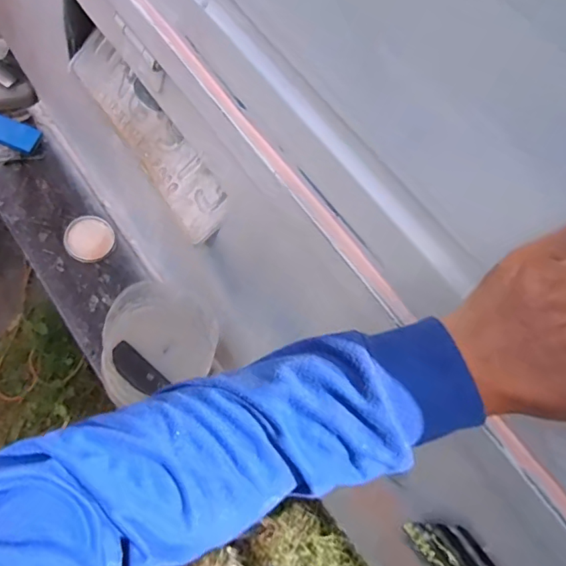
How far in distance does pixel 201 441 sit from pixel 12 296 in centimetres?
151.3

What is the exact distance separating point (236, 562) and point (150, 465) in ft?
3.988

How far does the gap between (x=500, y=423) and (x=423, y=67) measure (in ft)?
0.909

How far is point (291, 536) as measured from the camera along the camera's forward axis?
143.4 centimetres

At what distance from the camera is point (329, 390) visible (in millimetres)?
325

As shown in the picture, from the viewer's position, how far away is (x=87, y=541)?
0.935 feet

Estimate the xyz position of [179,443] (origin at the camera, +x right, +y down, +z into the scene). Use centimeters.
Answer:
(-6.5, 9.4, 31.7)

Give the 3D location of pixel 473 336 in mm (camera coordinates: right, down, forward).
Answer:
(104, 29, 329)

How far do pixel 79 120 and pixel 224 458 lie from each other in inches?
36.18

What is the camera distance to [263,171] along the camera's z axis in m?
0.497

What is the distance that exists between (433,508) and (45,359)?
1.164 meters

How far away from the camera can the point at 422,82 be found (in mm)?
328

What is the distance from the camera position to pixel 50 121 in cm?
103.1

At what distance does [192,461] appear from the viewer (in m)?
0.310

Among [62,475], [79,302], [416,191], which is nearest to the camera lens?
[62,475]

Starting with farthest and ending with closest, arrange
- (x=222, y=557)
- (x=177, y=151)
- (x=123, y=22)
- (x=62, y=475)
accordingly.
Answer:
(x=222, y=557)
(x=177, y=151)
(x=123, y=22)
(x=62, y=475)

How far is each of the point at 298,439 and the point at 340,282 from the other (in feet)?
0.619

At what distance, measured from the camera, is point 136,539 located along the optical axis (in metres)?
0.309

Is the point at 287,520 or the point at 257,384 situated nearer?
the point at 257,384

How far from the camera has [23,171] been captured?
971 millimetres

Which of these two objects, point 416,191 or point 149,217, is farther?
point 149,217

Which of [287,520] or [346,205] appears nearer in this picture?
[346,205]

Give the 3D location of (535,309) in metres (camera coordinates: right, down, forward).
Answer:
(0.129, 0.012, 0.308)
